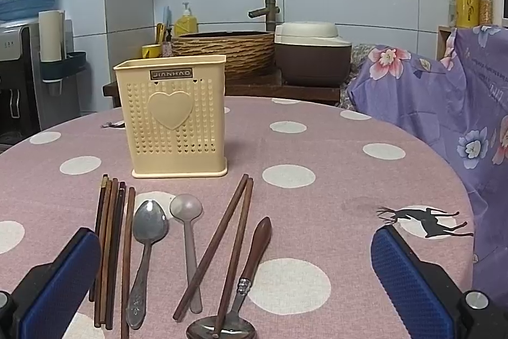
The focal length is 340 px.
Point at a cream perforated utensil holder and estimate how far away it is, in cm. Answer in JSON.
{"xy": [174, 122], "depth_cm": 42.5}
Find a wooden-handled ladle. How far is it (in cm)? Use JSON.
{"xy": [235, 305], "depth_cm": 23.5}
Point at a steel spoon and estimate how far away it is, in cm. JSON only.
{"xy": [147, 245], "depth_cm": 30.7}
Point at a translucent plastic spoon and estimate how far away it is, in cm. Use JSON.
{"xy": [187, 229], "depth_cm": 33.9}
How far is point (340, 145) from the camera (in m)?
0.54
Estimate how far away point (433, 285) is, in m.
0.07
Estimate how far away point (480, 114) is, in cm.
84.5
